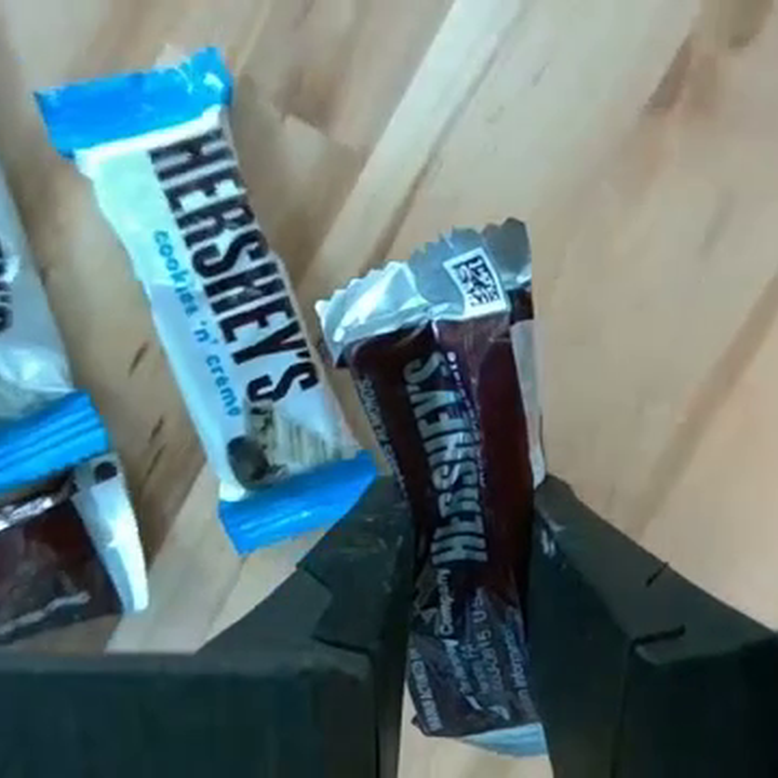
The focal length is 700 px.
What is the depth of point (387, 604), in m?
0.069
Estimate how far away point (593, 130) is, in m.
0.143
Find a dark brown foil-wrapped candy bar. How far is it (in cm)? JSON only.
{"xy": [420, 320], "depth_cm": 8.9}
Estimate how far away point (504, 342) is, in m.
0.089
